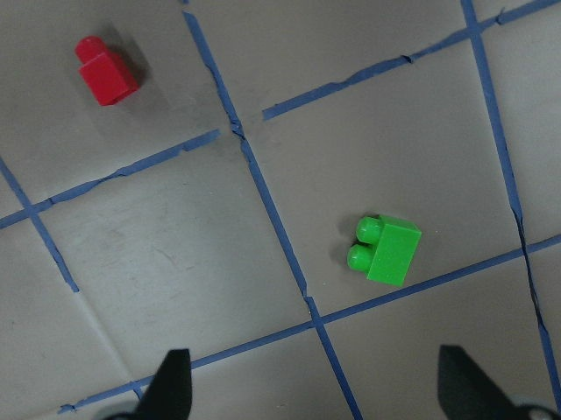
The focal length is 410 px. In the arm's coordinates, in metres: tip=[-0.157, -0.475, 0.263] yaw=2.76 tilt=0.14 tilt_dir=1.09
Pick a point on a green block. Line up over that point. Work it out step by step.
Green block: pixel (390, 240)
Spot straight below the gripper: (297, 201)
Gap right in the picture ≈ 0.090 m
Gap up in the picture ≈ -0.034 m
Picture right, in the arm's axes = (cos(yaw), sin(yaw)) = (cos(2.76), sin(2.76)) = (-0.928, 0.372)
Picture up, in the arm's axes = (-sin(yaw), cos(yaw)) = (-0.372, -0.928)
Move = gap right × picture right + gap up × picture up = 0.090 × (-0.928, 0.372) + (-0.034) × (-0.372, -0.928) = (-0.071, 0.065) m
Goal = tip + move = (-0.157, -0.475) + (-0.071, 0.065) = (-0.228, -0.410) m
Length of the move = √((-0.071)² + 0.065²) = 0.096 m
Lined up to begin with (within 0.02 m)? 0.096 ≥ 0.02, so no
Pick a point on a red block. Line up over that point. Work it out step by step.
Red block: pixel (106, 73)
Spot straight below the gripper: (297, 201)
Gap right in the picture ≈ -0.169 m
Gap up in the picture ≈ 0.127 m
Picture right, in the arm's axes = (cos(yaw), sin(yaw)) = (cos(2.76), sin(2.76)) = (-0.928, 0.372)
Picture up, in the arm's axes = (-sin(yaw), cos(yaw)) = (-0.372, -0.928)
Move = gap right × picture right + gap up × picture up = -0.169 × (-0.928, 0.372) + 0.127 × (-0.372, -0.928) = (0.110, -0.181) m
Goal = tip + move = (-0.157, -0.475) + (0.110, -0.181) = (-0.047, -0.656) m
Length of the move = √(0.110² + (-0.181)²) = 0.212 m
Lined up to begin with (within 0.02 m)? 0.212 ≥ 0.02, so no
